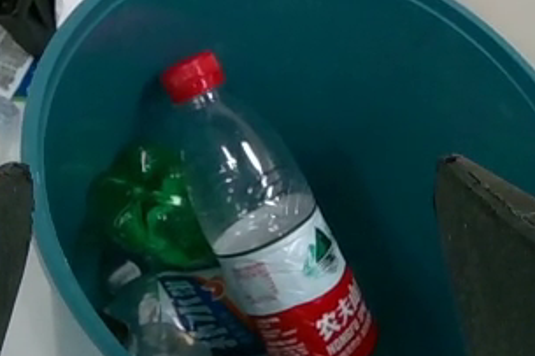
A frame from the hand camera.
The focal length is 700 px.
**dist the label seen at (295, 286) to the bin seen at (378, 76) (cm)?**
The label seen at (295, 286) and the bin seen at (378, 76) are 12.4 cm apart.

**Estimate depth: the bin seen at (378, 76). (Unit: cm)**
The bin seen at (378, 76) lies at roughly 39.3 cm from the camera.

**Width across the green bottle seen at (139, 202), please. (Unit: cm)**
The span of the green bottle seen at (139, 202) from edge to edge is 5.1 cm.

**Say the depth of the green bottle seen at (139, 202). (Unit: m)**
From the viewpoint of this photo, the green bottle seen at (139, 202) is 0.389 m away.

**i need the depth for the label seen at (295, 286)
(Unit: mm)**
The label seen at (295, 286) lies at roughly 357 mm from the camera.

